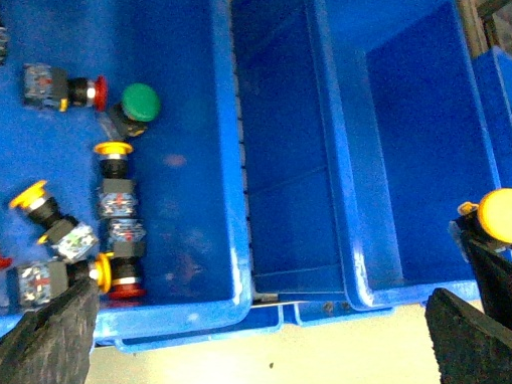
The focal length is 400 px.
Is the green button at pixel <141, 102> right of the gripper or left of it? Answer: left
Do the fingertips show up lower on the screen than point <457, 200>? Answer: yes
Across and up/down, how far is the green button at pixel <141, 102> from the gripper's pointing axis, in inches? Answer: left by 3.4in, down by 1.5in
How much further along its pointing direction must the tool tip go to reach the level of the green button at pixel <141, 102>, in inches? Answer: 12.1in
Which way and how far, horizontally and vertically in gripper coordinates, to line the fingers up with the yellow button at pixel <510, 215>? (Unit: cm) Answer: right by 18.6cm, down by 7.1cm
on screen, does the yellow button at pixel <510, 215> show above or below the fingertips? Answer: above
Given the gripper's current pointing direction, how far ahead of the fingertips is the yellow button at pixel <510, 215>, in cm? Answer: 15.2cm
